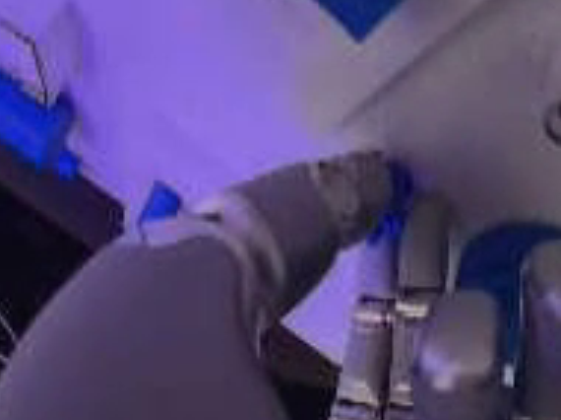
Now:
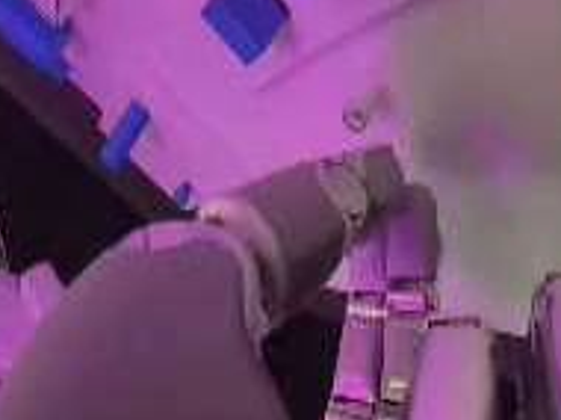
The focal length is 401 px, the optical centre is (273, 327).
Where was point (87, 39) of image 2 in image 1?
[91, 117]
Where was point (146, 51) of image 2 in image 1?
[165, 110]
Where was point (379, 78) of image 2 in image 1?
out of view
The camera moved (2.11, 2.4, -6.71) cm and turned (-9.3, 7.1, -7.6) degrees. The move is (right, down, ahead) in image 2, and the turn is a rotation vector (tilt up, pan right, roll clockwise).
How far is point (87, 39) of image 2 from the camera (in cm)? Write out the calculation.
In image 1: (91, 117)
Lens distortion: too large to triangulate
Estimated depth ≈ 22.2 cm
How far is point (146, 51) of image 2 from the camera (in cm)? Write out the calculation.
In image 1: (165, 110)
Lens distortion: too large to triangulate
Estimated depth ≈ 19.3 cm
